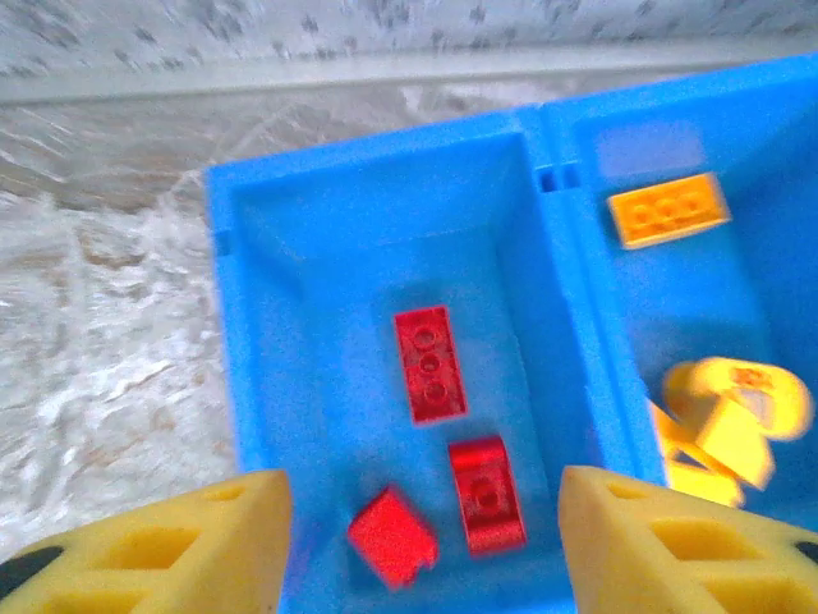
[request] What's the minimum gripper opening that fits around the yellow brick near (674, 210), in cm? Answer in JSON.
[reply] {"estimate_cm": 3.5}
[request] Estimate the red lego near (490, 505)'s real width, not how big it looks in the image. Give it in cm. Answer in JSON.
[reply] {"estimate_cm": 3.1}
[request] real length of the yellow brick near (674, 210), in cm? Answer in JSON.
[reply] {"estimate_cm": 6.6}
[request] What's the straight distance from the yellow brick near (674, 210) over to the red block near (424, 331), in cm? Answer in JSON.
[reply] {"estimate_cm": 16.7}
